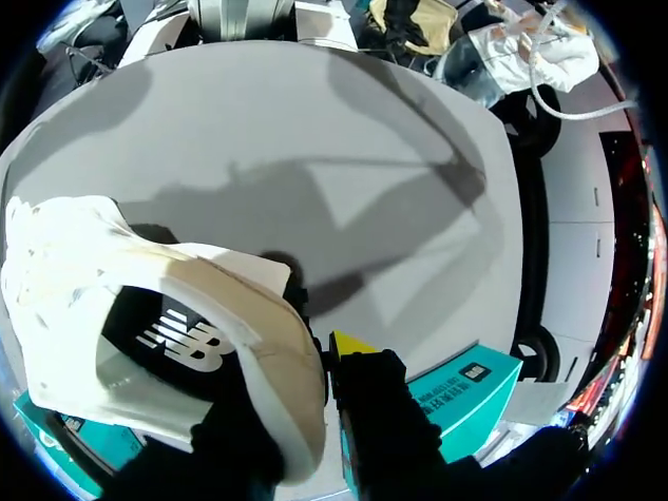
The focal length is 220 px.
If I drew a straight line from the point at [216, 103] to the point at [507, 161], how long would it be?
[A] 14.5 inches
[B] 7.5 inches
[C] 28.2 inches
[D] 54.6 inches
C
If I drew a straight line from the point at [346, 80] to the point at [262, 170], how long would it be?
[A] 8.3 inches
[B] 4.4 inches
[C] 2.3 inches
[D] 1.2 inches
A
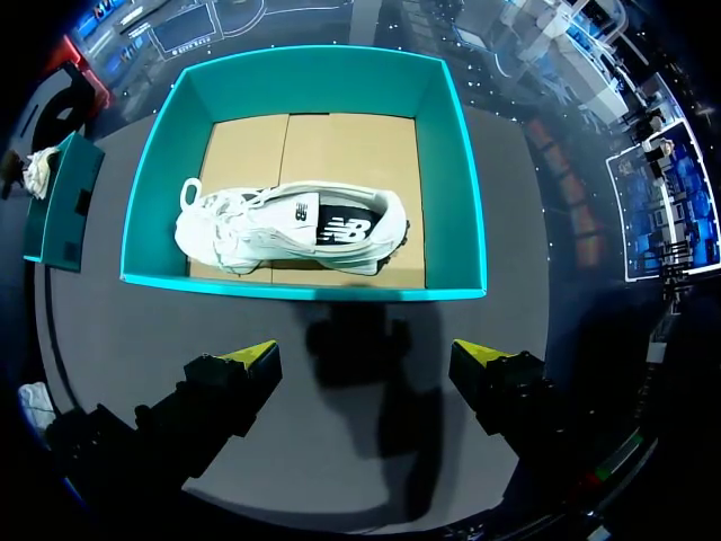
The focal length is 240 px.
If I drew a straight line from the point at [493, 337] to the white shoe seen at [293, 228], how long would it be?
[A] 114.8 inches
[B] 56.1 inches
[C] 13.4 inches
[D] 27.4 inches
C
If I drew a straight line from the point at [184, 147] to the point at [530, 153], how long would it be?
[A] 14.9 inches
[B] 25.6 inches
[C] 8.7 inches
B
